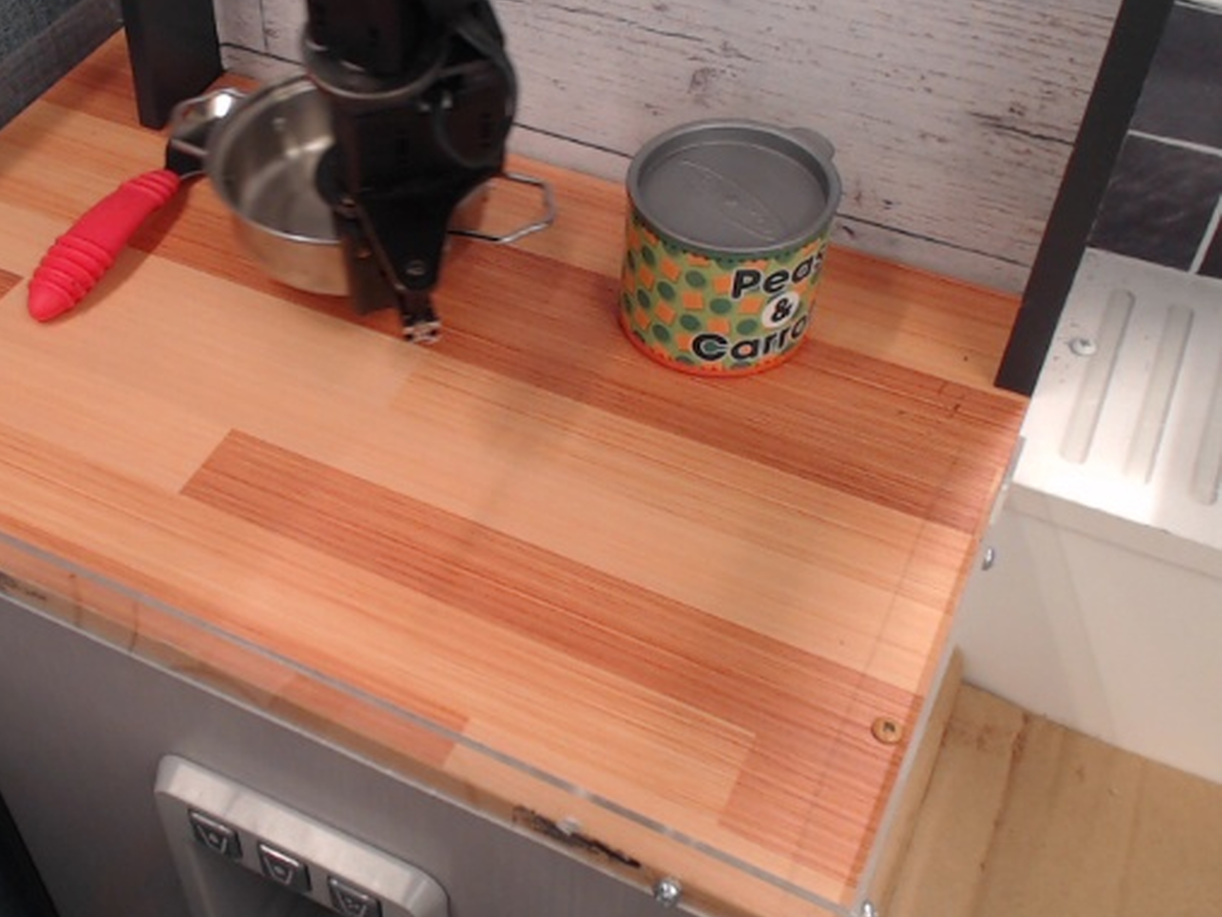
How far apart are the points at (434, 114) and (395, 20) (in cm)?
4.0
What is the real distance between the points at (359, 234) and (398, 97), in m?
0.059
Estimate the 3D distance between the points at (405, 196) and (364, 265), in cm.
2.9
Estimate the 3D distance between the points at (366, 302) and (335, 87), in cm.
9.2
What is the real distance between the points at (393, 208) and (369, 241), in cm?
1.6
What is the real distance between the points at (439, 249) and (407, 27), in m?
0.066
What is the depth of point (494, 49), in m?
0.396
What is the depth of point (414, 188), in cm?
42.5
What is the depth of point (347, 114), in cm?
39.7
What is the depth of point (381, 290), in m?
0.469
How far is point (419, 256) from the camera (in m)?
0.412
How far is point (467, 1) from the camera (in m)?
0.383
